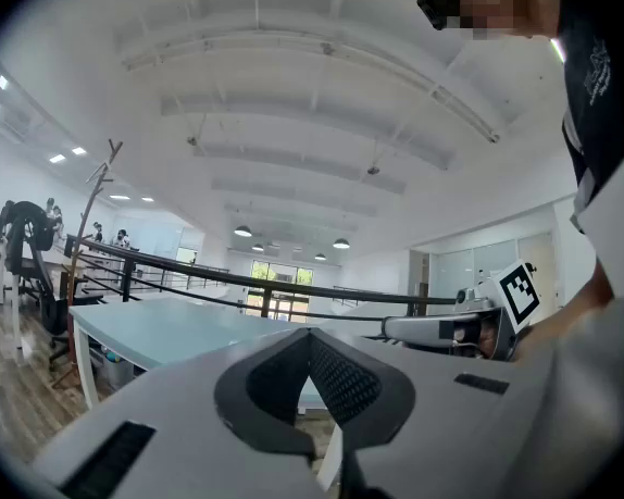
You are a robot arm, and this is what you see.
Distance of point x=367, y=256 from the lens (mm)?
Approximately 5742 millimetres.
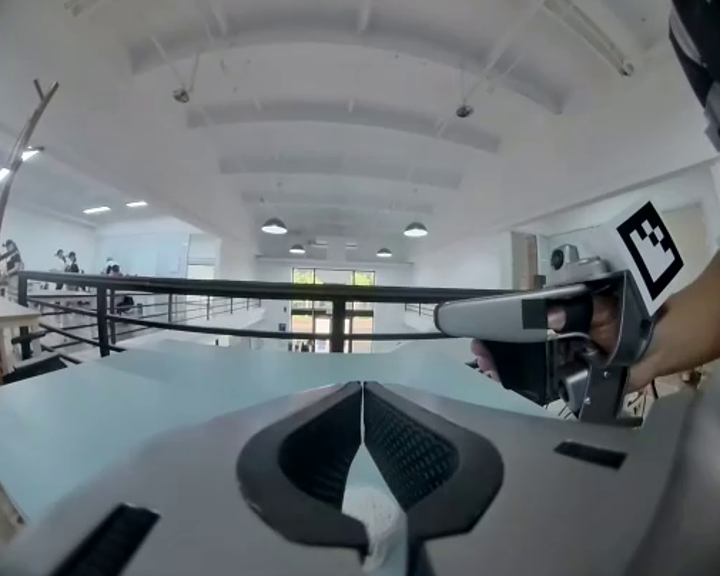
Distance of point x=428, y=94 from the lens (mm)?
Approximately 2379 millimetres.
